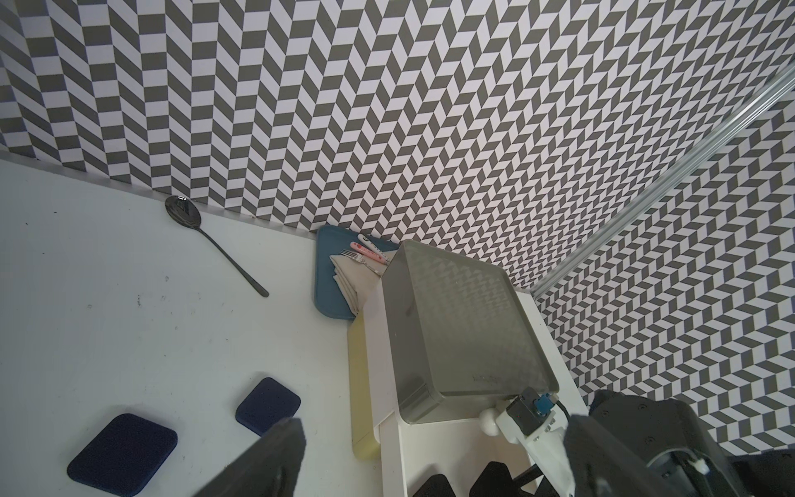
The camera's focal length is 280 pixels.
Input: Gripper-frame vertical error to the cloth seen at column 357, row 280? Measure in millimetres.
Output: down by 173 mm
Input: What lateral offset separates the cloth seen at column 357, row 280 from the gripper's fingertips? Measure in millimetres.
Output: left by 117 mm
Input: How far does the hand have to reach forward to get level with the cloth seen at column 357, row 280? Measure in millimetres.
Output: 394 mm
